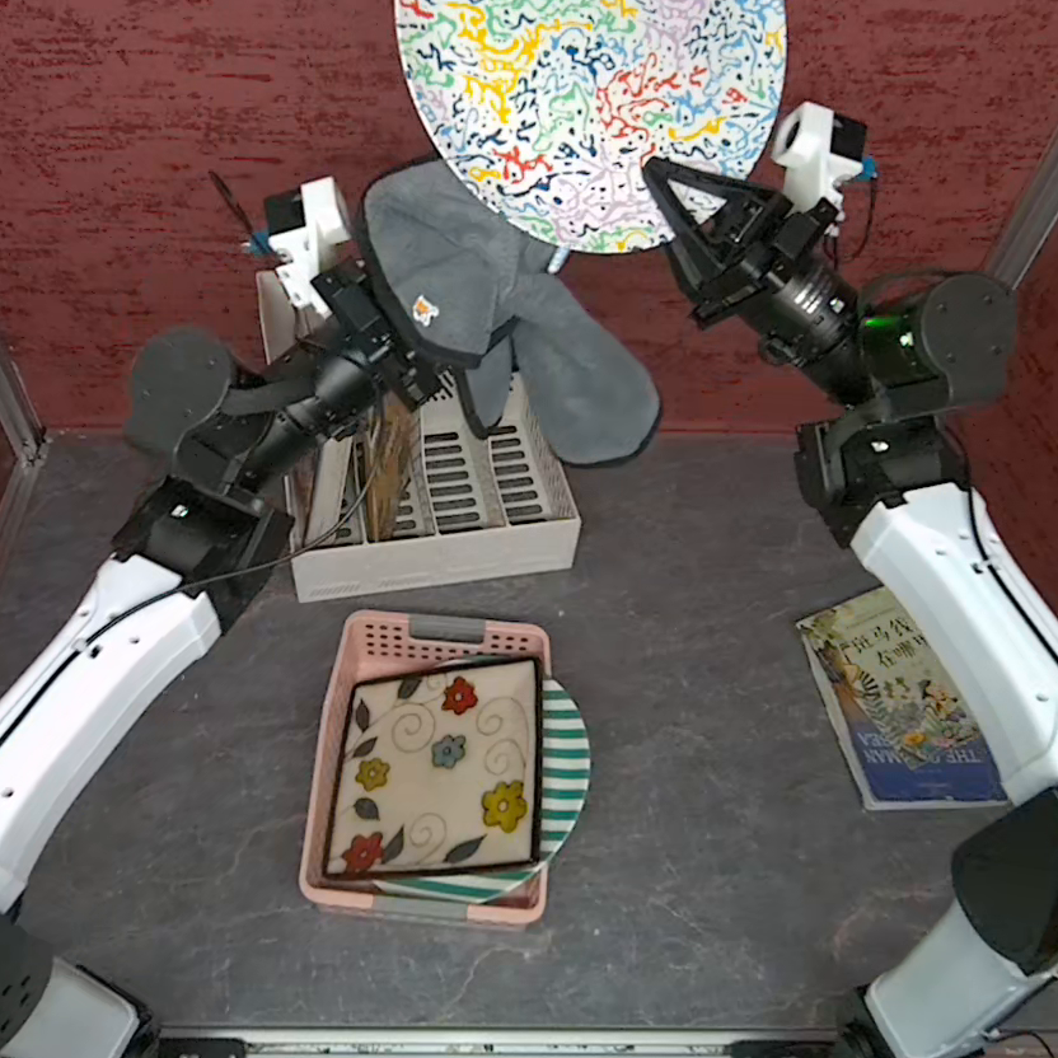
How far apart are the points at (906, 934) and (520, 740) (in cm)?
39.2
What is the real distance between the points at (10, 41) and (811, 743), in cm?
105.6
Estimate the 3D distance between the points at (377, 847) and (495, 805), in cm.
11.9
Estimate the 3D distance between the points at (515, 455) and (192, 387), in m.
0.794
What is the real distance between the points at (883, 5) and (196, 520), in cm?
79.4
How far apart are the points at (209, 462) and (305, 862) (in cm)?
44.9
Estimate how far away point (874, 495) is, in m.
0.546
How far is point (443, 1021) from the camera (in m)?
0.793
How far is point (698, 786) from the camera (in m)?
0.931
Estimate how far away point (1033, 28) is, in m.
0.865
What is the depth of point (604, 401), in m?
0.616
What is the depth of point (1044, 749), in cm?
45.9
